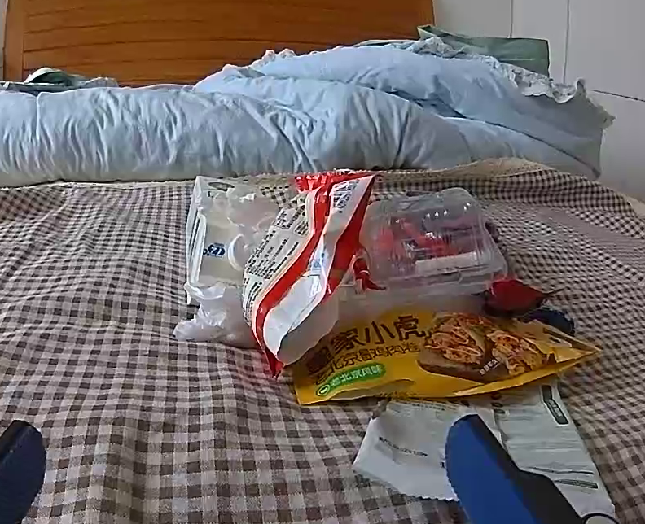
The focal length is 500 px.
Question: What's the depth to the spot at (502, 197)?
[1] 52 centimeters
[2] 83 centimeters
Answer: 2

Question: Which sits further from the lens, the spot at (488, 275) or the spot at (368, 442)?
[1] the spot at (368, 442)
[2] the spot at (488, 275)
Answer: 2

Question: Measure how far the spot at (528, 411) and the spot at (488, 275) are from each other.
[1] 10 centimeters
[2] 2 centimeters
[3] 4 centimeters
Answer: 1

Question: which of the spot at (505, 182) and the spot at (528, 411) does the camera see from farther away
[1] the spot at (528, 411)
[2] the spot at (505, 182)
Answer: 2

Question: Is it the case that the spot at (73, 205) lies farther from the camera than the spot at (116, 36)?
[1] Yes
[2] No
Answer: 2

